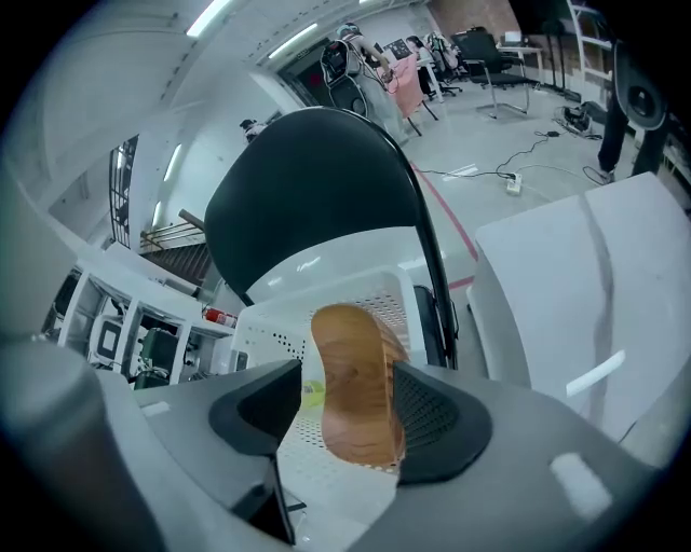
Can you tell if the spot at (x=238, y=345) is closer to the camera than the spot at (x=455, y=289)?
yes

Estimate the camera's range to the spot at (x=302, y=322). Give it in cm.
34.1 cm

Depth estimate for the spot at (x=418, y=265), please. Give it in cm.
80.6 cm

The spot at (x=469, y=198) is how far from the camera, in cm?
77.6 cm

